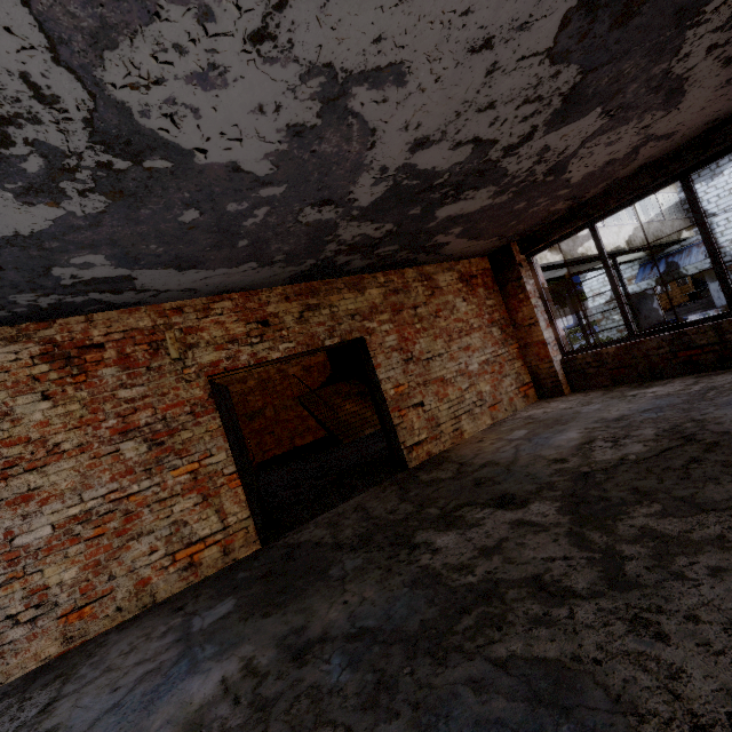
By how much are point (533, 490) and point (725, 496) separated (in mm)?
1367

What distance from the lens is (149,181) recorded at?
95.0 inches

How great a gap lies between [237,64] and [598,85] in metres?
2.96

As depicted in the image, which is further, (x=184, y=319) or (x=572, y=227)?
(x=572, y=227)

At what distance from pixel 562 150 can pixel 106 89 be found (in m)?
4.20

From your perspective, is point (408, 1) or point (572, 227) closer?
point (408, 1)

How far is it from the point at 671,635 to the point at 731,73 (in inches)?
198

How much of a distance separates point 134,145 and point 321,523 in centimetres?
415

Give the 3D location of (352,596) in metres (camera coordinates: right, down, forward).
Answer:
(-0.10, 1.73, 2.75)

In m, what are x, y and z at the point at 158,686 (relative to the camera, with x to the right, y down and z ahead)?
(-1.40, 2.16, 2.46)

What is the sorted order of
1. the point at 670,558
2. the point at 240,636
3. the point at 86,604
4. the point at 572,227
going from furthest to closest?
the point at 572,227
the point at 86,604
the point at 240,636
the point at 670,558

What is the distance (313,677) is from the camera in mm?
2076

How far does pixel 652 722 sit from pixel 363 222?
13.7ft

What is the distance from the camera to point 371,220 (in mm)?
4125

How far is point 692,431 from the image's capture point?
11.8 ft

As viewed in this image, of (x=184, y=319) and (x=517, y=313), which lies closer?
(x=184, y=319)

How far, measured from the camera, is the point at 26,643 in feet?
10.9

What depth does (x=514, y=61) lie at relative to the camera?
8.03 ft

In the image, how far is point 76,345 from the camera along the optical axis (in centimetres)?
396

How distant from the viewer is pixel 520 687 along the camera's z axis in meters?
1.61

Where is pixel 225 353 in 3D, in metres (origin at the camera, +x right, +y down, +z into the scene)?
(-1.80, -0.15, 4.71)

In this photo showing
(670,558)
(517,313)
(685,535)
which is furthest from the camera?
(517,313)

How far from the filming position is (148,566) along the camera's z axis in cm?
388
